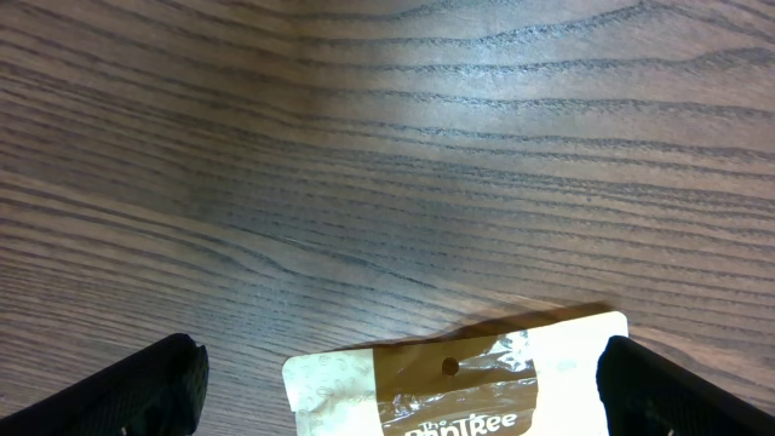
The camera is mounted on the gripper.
The brown pouch is at a depth of 170 millimetres.
Relative to my fingers, the brown pouch is on my right.
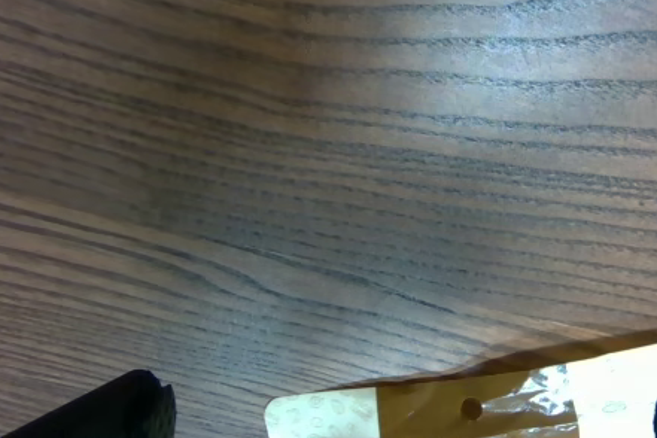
The tan snack bag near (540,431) is at a depth of 171 millimetres.
Relative to my fingers, the tan snack bag is on my right.
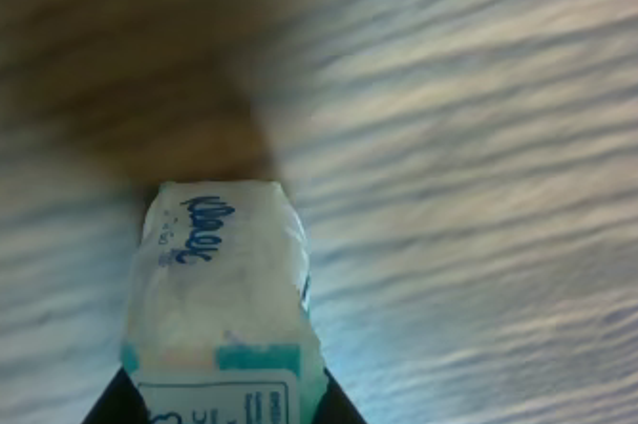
The small teal pack near (222,358) is at a depth of 72 millimetres.
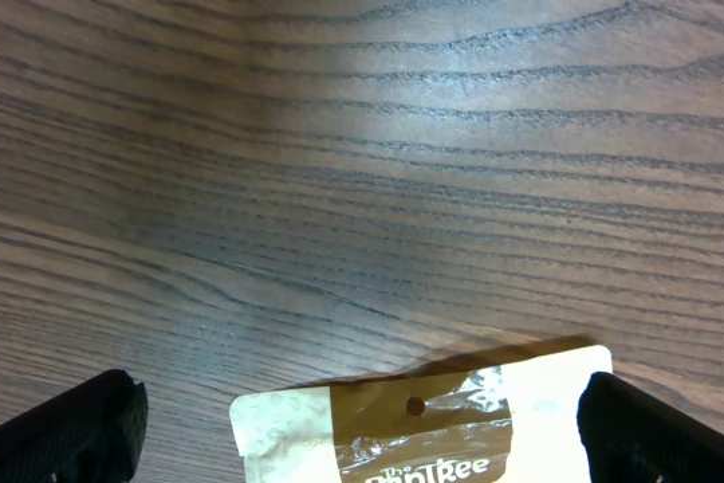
The brown pouch is at a depth of 171 millimetres.
